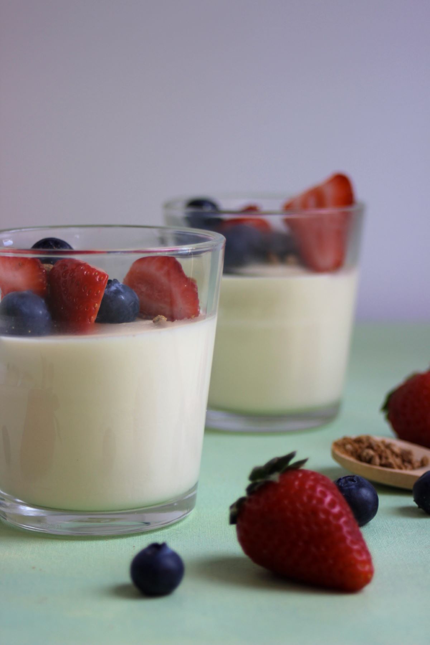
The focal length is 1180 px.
longest extent of the sliced strawberry near (325, 226):
36 mm
the sliced strawberry near (325, 226)_width:
24 mm
the creamy dessert in glass near (280, 304) actual length:
89 mm
width of the whole strawberry near (301, 527) in scene:
30 mm
